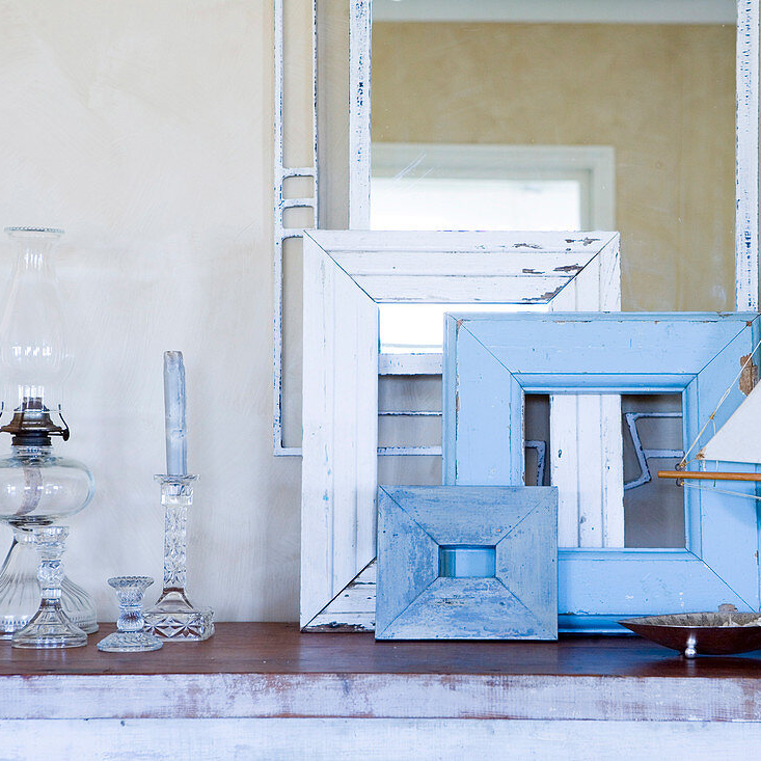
The metal dish seen at <723, 632> sits 4.9 feet from the camera.
The estimated depth of the white candle seen at <175, 415> from the camera is 5.4 feet.
The glass oil lamp seen at <31, 457> is at a depth of 5.4 feet.
The z-distance from the camera to the tall glass candlestick seen at <175, 508> is 5.4 feet.
